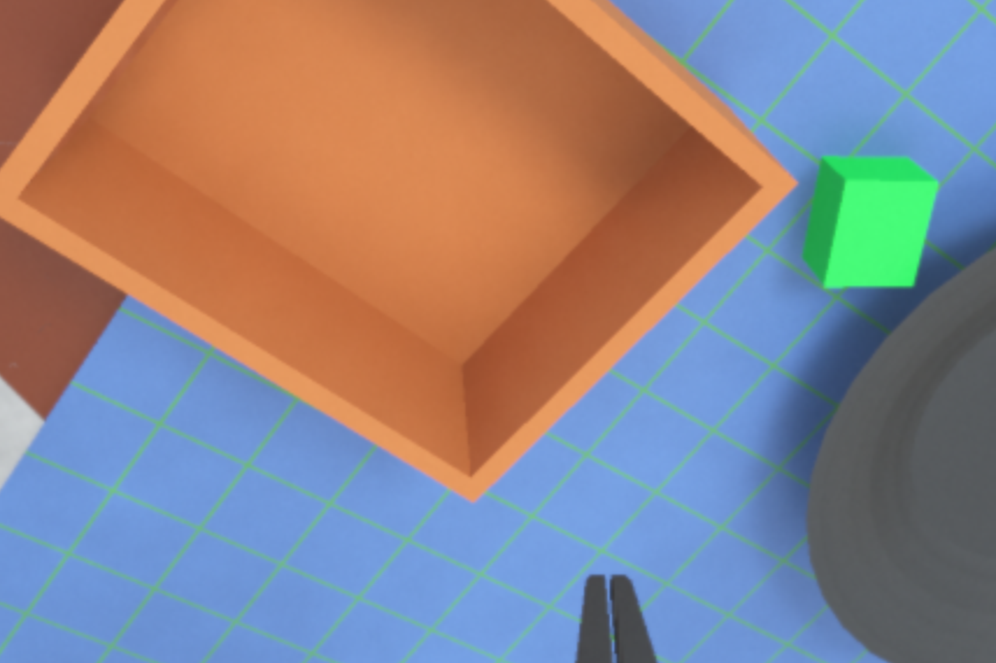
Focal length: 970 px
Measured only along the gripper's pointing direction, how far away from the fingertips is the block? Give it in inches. 4.5 in
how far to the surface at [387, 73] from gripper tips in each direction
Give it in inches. 1.8 in left, 1.9 in up, 4.5 in forward
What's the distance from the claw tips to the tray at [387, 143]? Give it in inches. 5.0 in
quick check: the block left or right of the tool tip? right
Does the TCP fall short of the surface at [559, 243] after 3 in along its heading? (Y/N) Y
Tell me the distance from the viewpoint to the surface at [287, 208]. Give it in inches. 9.6 in
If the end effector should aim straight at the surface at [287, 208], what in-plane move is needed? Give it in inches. 2.9 in left, 0.5 in up
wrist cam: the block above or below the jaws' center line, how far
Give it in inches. 0.3 in up
